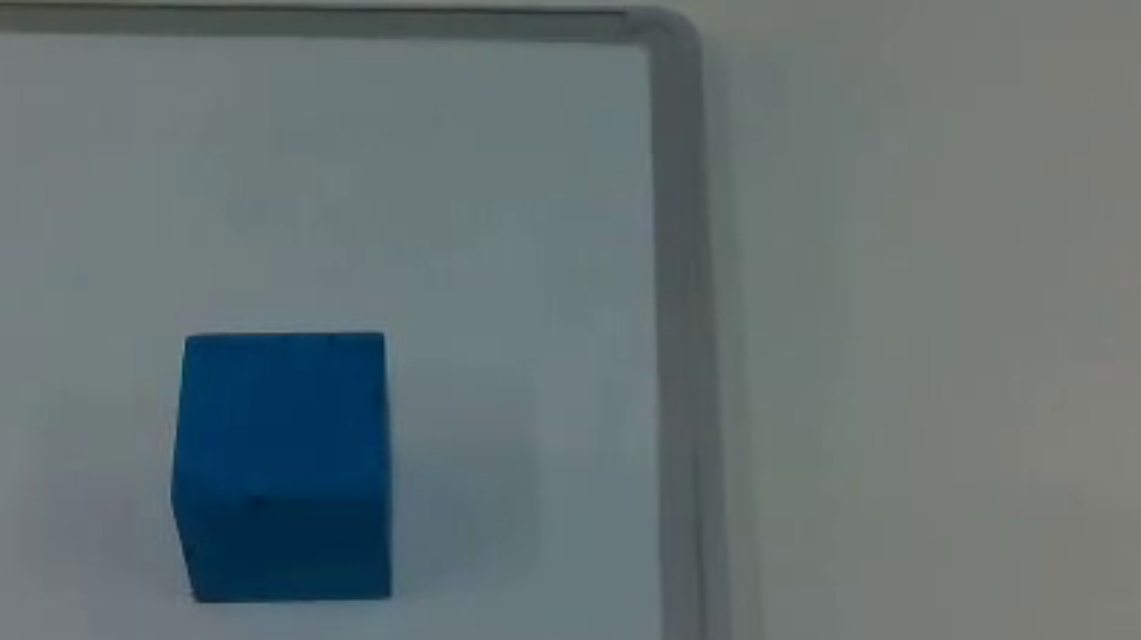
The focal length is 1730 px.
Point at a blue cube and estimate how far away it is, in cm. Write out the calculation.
Pixel: (285, 465)
Opposite edges: (281, 334), (281, 601)
Size in pixels = 601 - 334 = 267 px
Real size ≈ 6.6 cm
Distance = focal length * real size / size in pixels = 1730 * 6.6 / 267 = 42.8 cm
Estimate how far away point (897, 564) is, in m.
0.431
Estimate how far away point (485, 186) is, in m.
0.519
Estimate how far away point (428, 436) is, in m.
0.462
